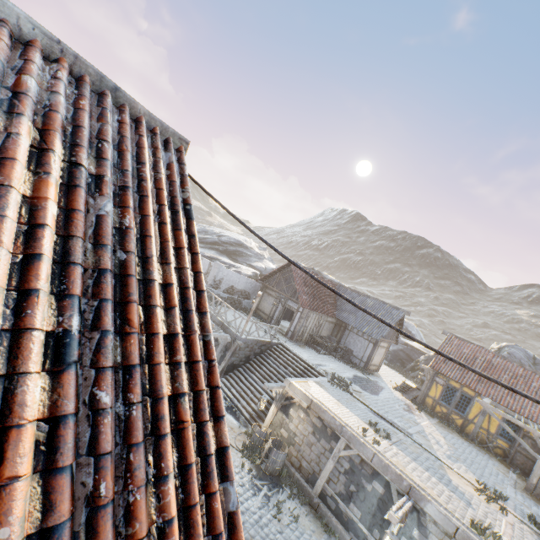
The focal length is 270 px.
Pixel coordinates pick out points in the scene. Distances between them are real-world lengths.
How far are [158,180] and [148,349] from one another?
174 centimetres

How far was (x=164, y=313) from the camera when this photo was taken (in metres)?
2.21

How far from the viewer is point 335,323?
83.0 feet

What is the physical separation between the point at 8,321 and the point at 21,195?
32.0 inches

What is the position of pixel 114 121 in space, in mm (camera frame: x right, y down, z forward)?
(-1530, -1456, 2654)

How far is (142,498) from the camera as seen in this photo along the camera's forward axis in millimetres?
1497

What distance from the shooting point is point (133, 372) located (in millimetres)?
1749

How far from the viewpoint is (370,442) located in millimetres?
11234

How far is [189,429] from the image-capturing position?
1.90 metres

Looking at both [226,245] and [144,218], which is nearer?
[144,218]

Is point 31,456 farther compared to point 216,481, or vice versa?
point 216,481

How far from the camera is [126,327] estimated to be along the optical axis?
186 centimetres

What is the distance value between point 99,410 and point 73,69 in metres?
2.88

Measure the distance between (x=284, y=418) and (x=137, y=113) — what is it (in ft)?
45.9

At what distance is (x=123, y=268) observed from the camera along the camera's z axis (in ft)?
6.69

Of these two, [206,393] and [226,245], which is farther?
[226,245]

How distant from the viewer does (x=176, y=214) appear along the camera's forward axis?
280 cm

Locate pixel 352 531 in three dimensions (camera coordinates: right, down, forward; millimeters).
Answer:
(3044, 9696, 9992)

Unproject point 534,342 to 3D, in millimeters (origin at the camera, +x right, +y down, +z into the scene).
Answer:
(69313, 18904, 70750)

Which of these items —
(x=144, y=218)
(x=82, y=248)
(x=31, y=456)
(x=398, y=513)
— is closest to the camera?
(x=31, y=456)

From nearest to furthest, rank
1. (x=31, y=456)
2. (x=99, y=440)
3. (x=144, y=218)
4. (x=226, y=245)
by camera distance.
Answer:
1. (x=31, y=456)
2. (x=99, y=440)
3. (x=144, y=218)
4. (x=226, y=245)

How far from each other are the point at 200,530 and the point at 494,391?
73.8ft

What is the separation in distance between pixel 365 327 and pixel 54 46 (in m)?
23.9
